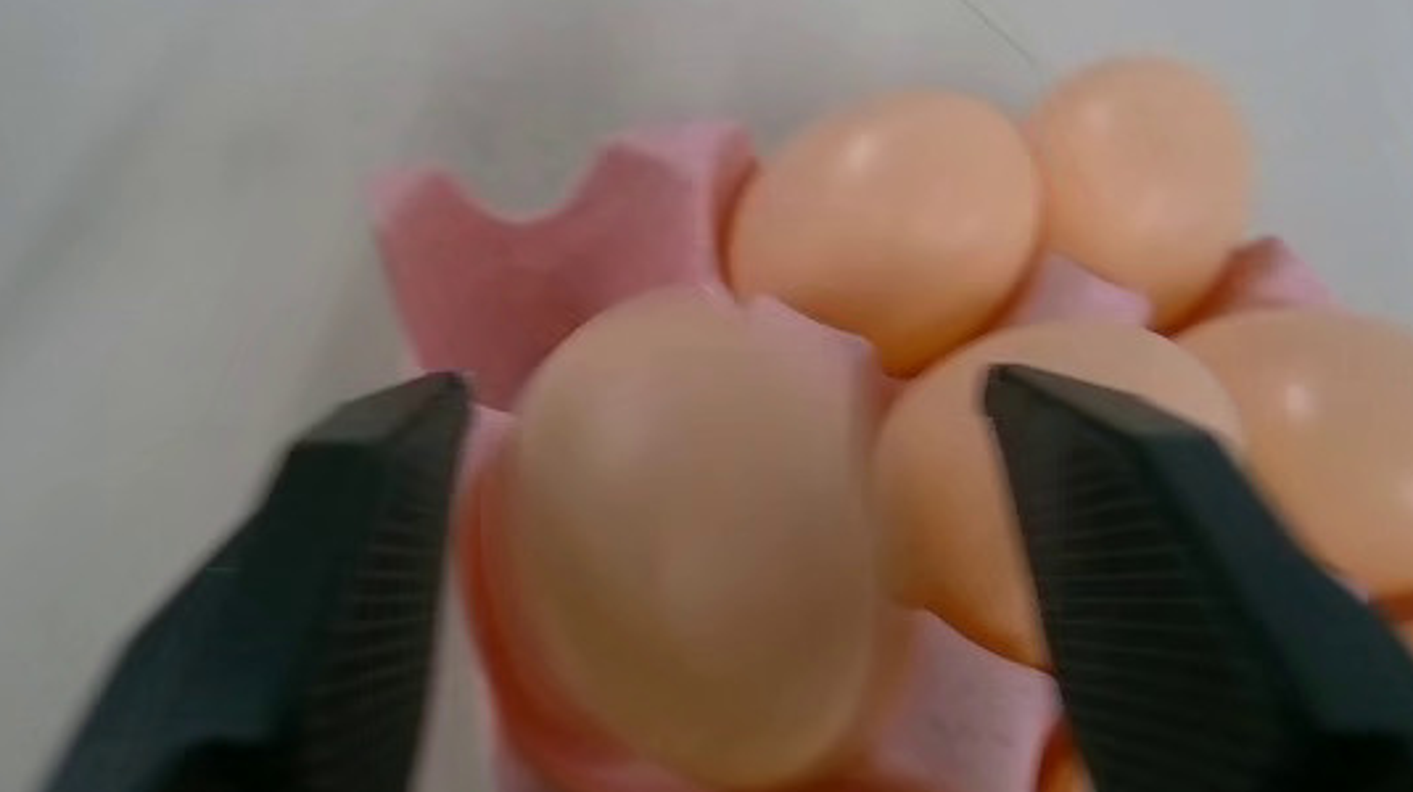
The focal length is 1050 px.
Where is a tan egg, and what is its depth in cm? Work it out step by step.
Pixel: (888, 225)
Edges: (780, 156), (1017, 278)
Size in pixels = √((1017 - 780)² + (278 - 156)²) = 267 px
Real size ≈ 3.9 cm
Distance from the camera = focal length · real size / size in pixels = 1050 · 3.9 / 267 = 15.3 cm
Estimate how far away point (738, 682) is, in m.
0.099
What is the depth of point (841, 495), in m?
0.109
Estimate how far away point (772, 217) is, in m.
0.153
